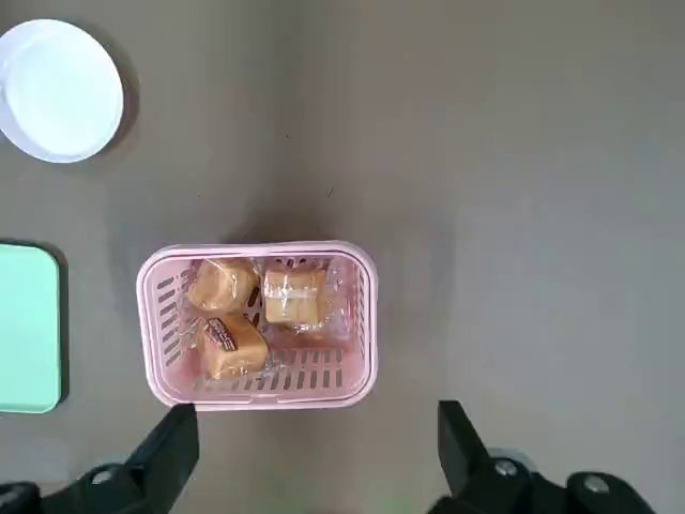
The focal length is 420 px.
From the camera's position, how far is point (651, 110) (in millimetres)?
578

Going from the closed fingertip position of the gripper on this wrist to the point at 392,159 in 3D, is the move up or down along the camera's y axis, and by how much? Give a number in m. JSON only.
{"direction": "up", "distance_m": 0.197}

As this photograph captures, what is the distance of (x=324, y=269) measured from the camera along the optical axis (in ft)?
2.002

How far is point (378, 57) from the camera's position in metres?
0.566

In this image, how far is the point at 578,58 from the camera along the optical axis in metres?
0.566

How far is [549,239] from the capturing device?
61.2cm

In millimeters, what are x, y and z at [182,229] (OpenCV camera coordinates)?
(-238, -43, 610)

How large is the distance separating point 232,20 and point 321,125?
0.182m

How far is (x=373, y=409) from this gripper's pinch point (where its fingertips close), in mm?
543

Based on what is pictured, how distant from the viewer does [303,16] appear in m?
0.556

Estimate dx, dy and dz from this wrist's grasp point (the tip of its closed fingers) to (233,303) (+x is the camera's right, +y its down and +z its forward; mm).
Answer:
(-145, 8, 421)

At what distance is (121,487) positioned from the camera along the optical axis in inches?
3.64

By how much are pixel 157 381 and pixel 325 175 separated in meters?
0.346

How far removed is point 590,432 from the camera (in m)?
0.670

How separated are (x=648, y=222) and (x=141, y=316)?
707mm

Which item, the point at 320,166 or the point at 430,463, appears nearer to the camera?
the point at 320,166

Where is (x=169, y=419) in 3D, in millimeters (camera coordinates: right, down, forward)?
(-54, 49, 127)

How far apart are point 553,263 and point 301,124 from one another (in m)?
0.425

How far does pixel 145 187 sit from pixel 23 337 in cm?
30.7

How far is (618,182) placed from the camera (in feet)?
1.958

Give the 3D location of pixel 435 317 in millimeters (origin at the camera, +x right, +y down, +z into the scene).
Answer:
(139, 90, 634)

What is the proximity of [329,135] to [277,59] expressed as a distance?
123 mm

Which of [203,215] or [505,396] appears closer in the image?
[203,215]

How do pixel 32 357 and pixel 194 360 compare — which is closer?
pixel 194 360

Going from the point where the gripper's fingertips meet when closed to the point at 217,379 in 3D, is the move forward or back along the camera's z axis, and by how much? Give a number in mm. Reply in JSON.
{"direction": "forward", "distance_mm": 375}
